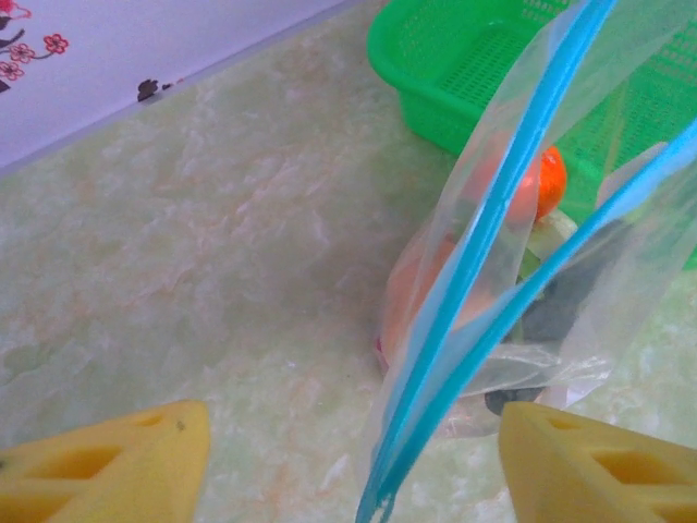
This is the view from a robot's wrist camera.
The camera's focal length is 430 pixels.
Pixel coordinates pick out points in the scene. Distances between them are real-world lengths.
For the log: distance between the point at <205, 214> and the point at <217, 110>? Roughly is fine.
13 centimetres
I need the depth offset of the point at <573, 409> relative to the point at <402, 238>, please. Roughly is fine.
-7 centimetres
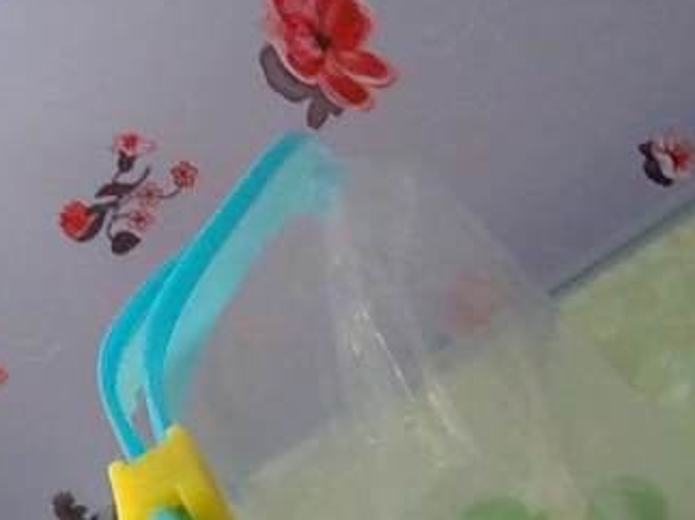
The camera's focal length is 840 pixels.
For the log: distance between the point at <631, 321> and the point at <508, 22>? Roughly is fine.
23 centimetres
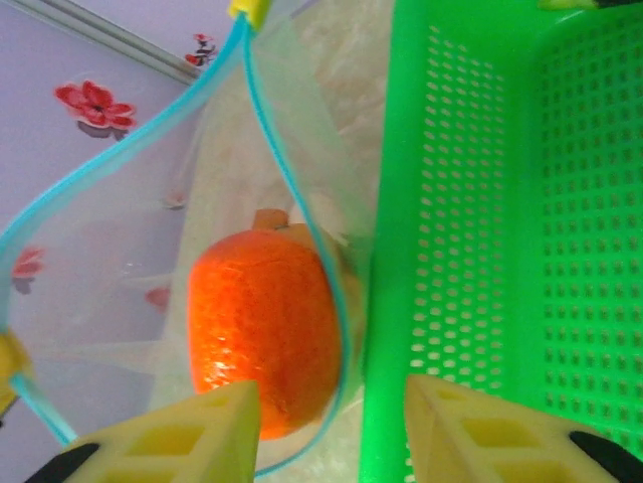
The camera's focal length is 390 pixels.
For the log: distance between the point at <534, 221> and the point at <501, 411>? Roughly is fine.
19 centimetres
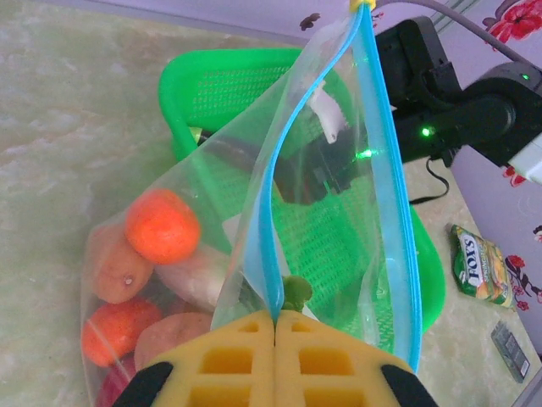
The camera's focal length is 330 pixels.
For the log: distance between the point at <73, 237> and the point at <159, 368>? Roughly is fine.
30 centimetres
